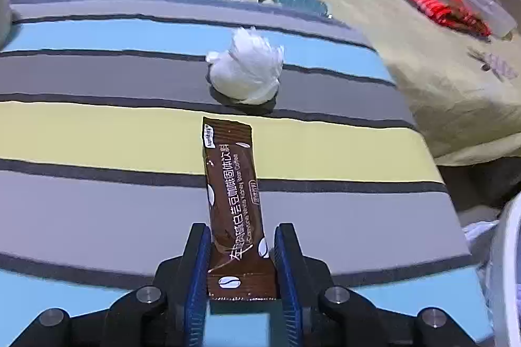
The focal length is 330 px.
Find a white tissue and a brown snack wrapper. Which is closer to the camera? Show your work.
White tissue: at (243, 73), depth ≈ 17.4 cm
Brown snack wrapper: at (241, 270), depth ≈ 11.4 cm
Comparison: 11.4 < 17.4
Closer: brown snack wrapper
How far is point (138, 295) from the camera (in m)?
0.076
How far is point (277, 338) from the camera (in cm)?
11.2
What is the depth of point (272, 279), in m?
0.113
